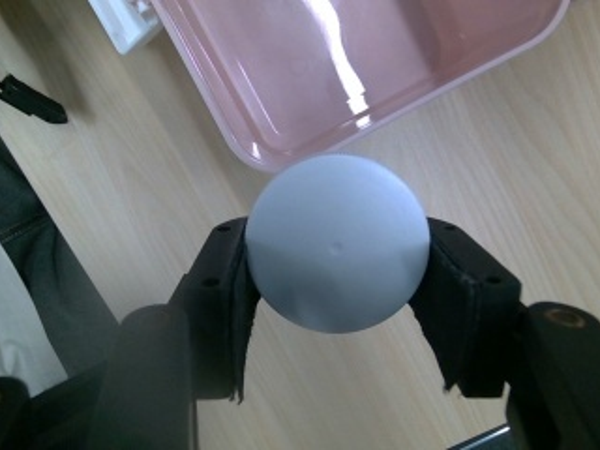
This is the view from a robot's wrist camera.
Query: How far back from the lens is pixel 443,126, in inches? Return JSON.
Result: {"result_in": 11.9}
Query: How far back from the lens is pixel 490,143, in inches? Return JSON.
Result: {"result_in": 12.0}
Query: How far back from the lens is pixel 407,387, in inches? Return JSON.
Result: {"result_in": 13.6}
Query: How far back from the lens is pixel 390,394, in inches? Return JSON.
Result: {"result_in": 13.7}
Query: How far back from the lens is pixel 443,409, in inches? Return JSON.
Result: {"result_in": 13.8}
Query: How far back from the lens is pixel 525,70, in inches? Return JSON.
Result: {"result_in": 11.6}
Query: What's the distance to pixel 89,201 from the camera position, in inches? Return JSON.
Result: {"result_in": 12.1}
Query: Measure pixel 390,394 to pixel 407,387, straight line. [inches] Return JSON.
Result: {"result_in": 0.6}
